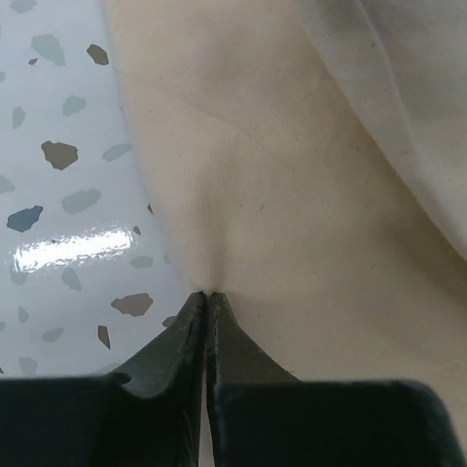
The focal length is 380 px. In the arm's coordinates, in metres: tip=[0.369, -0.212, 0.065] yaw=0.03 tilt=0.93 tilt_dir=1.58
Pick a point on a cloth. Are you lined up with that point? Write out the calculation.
Cloth: at (284, 209)
Going straight down, the gripper lands at: (210, 293)
Offset right in the picture: about 0.036 m
Offset up in the picture: about 0.041 m
Picture right, in the arm's axes = (cos(yaw), sin(yaw)) = (cos(0.03), sin(0.03)) = (1.000, 0.030)
Picture up, in the arm's axes = (-sin(yaw), cos(yaw)) = (-0.030, 1.000)
Move = offset right * picture right + offset up * picture up = 0.036 * (1.000, 0.030) + 0.041 * (-0.030, 1.000) = (0.035, 0.042) m
New position = tip + move = (0.369, -0.212) + (0.035, 0.042) = (0.404, -0.170) m
Distance to move = sqrt(0.035^2 + 0.042^2) = 0.055 m
Lined up (within 0.02 m)? 0.055 >= 0.02, so no
